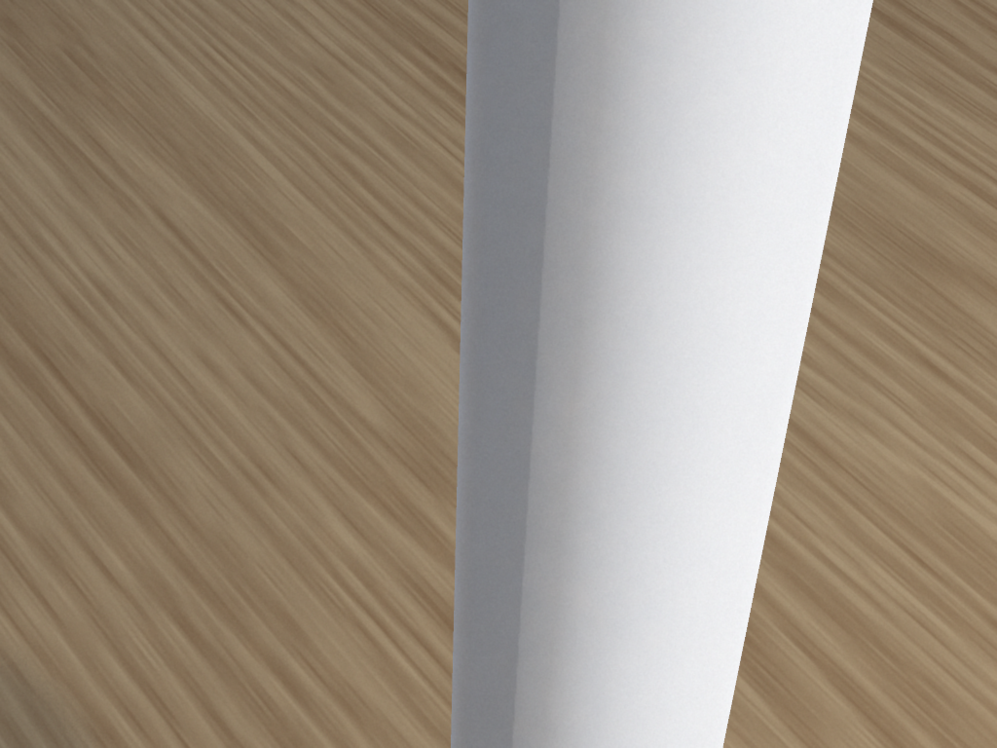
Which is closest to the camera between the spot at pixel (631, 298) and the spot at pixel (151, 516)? The spot at pixel (631, 298)
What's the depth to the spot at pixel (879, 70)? 100.7 cm
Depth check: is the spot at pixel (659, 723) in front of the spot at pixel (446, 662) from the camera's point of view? Yep
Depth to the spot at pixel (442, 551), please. 79.0 cm
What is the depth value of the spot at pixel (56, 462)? 82.0 cm
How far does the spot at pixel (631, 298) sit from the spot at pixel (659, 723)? 8.5 cm
